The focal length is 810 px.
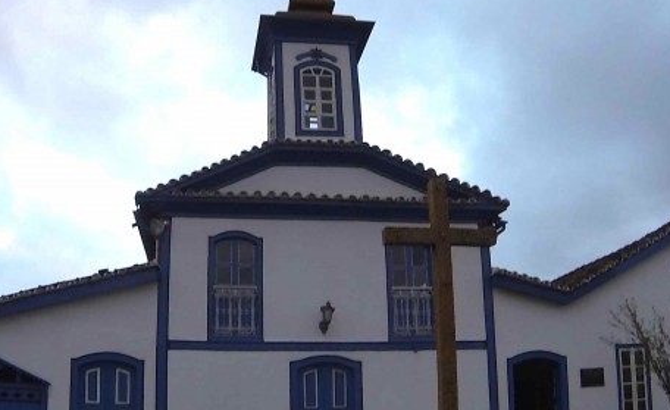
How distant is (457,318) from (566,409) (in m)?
2.57

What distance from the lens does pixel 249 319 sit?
13.0m

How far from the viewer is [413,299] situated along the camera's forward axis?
13625mm

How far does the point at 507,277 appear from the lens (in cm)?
1406

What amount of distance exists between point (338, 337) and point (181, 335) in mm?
2538

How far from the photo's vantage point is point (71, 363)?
12.2m

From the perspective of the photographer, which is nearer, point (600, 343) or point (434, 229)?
point (434, 229)

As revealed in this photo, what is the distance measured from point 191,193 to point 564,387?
7.19 meters

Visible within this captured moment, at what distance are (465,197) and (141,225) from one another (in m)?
5.65

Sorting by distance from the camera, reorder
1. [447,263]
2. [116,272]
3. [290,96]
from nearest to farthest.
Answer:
[447,263], [116,272], [290,96]

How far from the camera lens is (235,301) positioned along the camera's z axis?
12969mm

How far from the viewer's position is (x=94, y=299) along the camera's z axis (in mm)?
12491

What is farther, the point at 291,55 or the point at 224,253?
the point at 291,55

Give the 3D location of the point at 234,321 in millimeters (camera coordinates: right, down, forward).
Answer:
(-1641, 1881, 12899)

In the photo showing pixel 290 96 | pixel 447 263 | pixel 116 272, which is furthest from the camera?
pixel 290 96

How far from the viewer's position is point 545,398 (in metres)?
14.7

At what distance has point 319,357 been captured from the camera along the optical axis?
12.9 meters

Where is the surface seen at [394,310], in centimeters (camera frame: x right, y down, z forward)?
(96, 177, 1348)

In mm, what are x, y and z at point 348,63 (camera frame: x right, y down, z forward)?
(235, -2759, 16345)

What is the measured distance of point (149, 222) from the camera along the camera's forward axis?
1326 centimetres

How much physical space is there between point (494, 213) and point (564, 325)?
231 cm

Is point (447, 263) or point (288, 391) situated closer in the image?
point (447, 263)

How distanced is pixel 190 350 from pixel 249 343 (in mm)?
940
